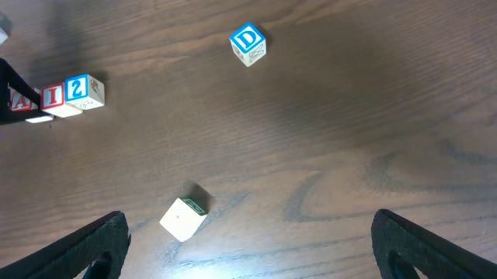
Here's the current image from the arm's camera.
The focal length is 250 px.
### How far should I advance the hand so its fingertips are level with the block at (247, 39) (cm)?
22.5 cm.

### Moving forward 42 cm along where it's aimed, does the hand stay short of the blue-faced cube at (85, 93)? Write 1 for yes and 0 for no.
0

### Up or down, going by the wrist camera, to point the end effector at the block at (247, 39)?
Up.

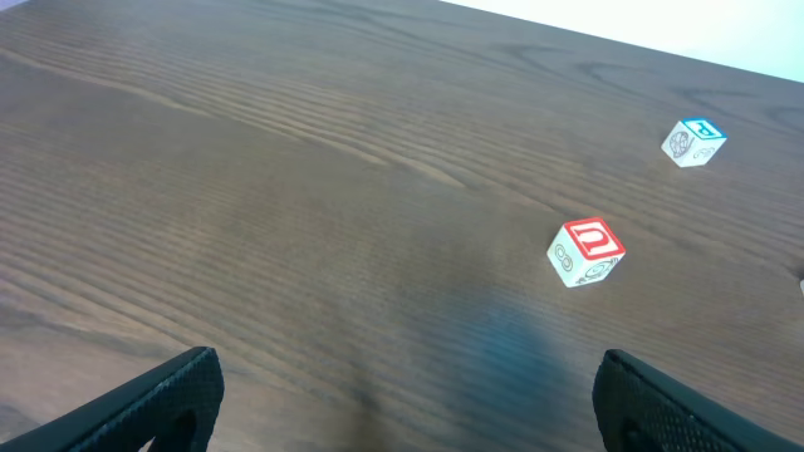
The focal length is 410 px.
### How far should I advance the hand so its fingertips are level with the block at (587, 250) (cm)?
14.7 cm.

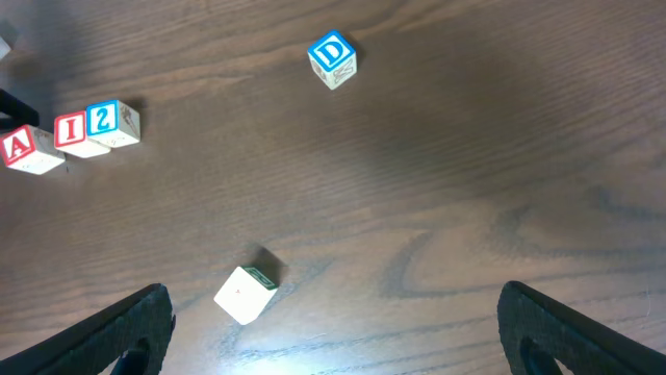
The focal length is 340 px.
### How far should I advance the hand so its fingertips are level with the block at (331, 53) (cm)?
22.4 cm.

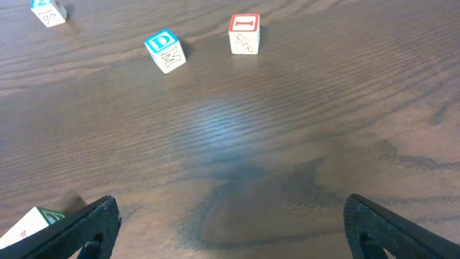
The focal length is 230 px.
### How far should I advance the hand so its fingertips are level with the blue-faced cube at (56, 18) (cm)?
30.5 cm.

